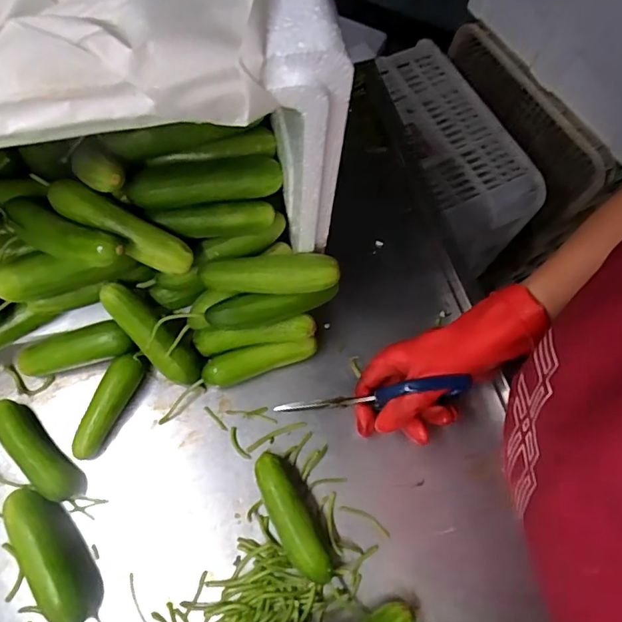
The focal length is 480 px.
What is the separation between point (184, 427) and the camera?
17.80 inches

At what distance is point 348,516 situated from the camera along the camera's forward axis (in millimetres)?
432

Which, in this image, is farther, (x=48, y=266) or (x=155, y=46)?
(x=48, y=266)

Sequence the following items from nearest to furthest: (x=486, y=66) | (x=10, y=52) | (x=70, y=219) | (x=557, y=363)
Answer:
(x=10, y=52), (x=557, y=363), (x=70, y=219), (x=486, y=66)

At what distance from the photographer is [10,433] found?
1.362 ft

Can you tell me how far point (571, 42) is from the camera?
77.7 cm

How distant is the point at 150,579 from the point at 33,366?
0.734 ft

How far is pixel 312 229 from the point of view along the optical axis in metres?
0.371

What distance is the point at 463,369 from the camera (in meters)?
0.405

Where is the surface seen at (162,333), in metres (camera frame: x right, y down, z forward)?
(-0.136, 0.021, 0.431)

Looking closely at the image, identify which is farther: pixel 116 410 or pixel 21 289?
pixel 116 410

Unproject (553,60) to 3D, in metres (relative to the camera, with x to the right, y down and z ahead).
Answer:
(0.373, -0.387, 0.804)

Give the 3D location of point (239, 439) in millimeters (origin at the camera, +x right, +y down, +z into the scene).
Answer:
(-69, 123, 454)

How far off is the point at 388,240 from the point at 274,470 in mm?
267

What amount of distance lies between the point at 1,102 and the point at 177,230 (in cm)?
19.0

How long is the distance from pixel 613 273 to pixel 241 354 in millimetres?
290

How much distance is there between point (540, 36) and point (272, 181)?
0.860 meters

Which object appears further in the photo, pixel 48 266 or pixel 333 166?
pixel 48 266

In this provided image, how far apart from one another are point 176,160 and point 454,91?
0.634m

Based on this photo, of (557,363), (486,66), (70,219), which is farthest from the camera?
(486,66)

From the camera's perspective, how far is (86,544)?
0.409 meters

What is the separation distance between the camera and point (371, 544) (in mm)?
424

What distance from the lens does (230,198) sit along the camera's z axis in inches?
15.46
